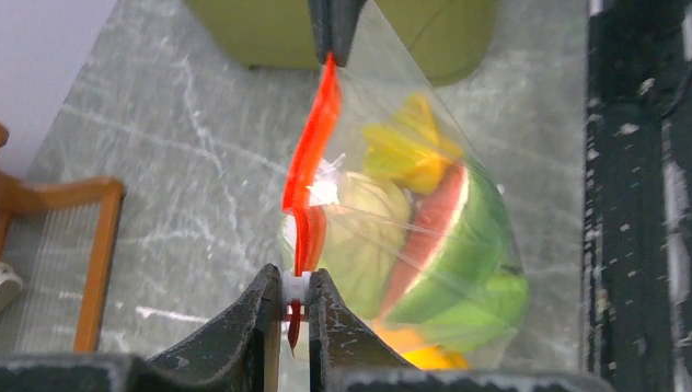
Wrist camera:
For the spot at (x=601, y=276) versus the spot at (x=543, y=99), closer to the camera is the spot at (x=601, y=276).
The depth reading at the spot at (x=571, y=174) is 0.45 m.
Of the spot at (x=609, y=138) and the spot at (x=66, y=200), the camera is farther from the spot at (x=66, y=200).
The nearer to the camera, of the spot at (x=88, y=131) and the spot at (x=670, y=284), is the spot at (x=670, y=284).
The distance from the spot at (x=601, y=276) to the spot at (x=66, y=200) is 0.60 m.
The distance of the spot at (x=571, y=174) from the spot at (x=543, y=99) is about 0.09 m.
